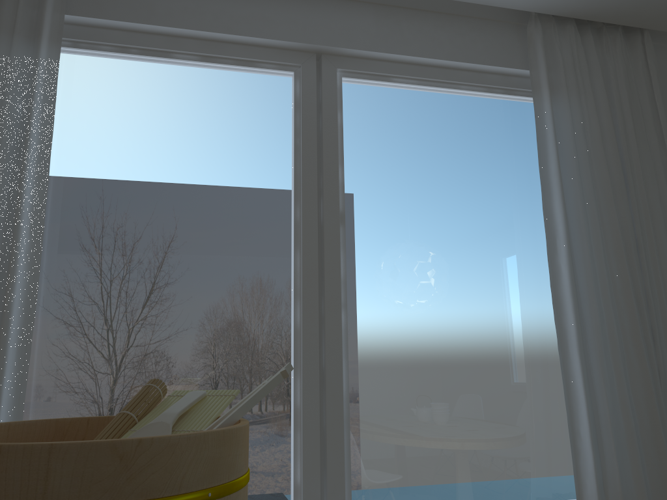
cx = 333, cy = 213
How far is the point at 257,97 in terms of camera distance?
2381 millimetres

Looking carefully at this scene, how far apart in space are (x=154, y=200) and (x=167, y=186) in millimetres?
70

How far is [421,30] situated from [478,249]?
1.00 meters

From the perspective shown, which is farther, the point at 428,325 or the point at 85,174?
the point at 428,325

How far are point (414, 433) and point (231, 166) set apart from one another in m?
1.24

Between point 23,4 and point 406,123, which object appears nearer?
point 23,4

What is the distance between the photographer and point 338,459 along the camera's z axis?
2055 millimetres

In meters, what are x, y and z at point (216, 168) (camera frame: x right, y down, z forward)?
(-0.46, -0.18, 2.26)

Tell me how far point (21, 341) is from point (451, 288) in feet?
5.15

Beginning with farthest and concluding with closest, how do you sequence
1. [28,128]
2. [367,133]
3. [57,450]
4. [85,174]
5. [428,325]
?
[367,133]
[428,325]
[85,174]
[28,128]
[57,450]

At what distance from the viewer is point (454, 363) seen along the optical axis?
2.29 metres

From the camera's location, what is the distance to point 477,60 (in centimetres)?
259

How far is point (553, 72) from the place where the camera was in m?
2.63

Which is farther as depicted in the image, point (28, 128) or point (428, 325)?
point (428, 325)

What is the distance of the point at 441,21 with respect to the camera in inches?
102

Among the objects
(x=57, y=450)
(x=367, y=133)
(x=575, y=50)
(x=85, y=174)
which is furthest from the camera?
(x=575, y=50)

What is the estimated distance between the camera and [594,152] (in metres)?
2.52

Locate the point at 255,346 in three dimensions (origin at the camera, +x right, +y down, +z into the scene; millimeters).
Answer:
(-286, 490, 2120)

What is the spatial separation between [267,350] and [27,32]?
145cm

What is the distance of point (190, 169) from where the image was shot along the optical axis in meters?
2.23

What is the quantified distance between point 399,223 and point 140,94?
1.16m

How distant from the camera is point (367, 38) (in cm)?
248

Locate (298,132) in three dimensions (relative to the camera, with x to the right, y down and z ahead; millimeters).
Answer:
(-143, -334, 2368)
